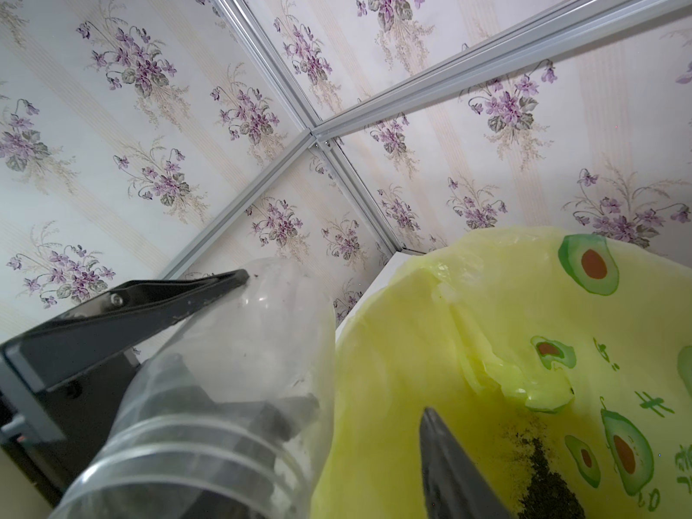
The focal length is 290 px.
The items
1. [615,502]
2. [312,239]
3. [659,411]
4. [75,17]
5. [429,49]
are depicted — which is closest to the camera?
[659,411]

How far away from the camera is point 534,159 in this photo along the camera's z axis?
1.347 ft

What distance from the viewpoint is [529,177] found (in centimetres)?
43.5

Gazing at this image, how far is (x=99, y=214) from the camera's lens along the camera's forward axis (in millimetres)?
540

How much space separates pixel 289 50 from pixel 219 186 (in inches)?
11.80

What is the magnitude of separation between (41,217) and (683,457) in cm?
82.1

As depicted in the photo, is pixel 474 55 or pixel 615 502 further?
pixel 474 55

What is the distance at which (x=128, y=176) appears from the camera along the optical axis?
552 mm

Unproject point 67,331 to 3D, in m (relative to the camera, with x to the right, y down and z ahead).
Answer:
(-0.104, 0.025, 0.108)

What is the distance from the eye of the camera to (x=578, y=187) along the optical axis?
15.59 inches

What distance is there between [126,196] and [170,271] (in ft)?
0.507

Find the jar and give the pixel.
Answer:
[221, 403]

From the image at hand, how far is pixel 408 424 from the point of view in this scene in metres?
0.293

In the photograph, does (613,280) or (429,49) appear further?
(429,49)

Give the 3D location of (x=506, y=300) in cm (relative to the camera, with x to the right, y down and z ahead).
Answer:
(13.8, 3.3, 25.2)

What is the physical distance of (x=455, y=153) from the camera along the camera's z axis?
49.8 cm

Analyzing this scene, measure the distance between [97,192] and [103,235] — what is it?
0.073 m

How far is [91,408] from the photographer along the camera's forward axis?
121 millimetres
